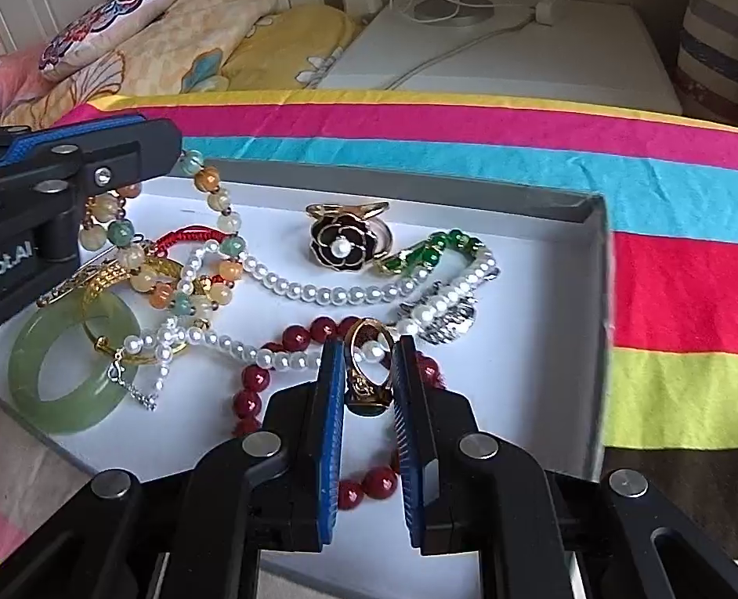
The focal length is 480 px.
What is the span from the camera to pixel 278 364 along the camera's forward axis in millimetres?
187

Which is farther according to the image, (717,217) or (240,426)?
(717,217)

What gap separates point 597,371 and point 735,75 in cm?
61.5

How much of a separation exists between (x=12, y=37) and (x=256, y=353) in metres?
1.835

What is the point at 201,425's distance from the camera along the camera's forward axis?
18.4 centimetres

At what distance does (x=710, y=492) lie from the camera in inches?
5.22

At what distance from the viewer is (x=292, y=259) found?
0.232 meters

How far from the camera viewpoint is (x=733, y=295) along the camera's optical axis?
0.581ft

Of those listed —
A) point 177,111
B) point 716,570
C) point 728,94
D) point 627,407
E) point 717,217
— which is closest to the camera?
point 716,570

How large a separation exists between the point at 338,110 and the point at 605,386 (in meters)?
0.259

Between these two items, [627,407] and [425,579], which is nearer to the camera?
[425,579]

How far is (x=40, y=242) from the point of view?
0.248ft

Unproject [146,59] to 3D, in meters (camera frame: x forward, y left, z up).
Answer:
(0.692, 0.386, 0.402)

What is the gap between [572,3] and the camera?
726mm

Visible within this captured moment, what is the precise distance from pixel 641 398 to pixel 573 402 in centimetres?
3.3

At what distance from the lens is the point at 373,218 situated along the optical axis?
212 mm

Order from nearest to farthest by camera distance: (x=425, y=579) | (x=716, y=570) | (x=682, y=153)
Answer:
(x=716, y=570)
(x=425, y=579)
(x=682, y=153)

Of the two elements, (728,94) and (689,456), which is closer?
(689,456)

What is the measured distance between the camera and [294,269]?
0.749ft

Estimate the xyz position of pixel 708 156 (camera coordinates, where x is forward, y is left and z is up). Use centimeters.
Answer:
(23.2, -20.9, 8.0)

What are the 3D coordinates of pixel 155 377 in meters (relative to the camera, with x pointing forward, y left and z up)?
(0.197, 0.093, -0.037)

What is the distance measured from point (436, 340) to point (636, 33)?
77.9cm

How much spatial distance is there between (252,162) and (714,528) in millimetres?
267
